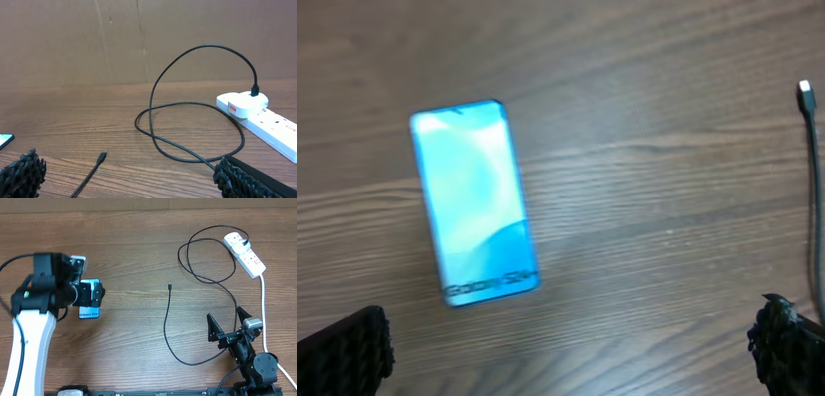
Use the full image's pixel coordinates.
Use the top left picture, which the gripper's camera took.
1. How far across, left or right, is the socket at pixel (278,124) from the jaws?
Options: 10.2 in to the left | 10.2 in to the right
10.2 in to the right
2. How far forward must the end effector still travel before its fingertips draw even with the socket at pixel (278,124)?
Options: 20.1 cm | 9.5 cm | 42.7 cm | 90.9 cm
20.1 cm
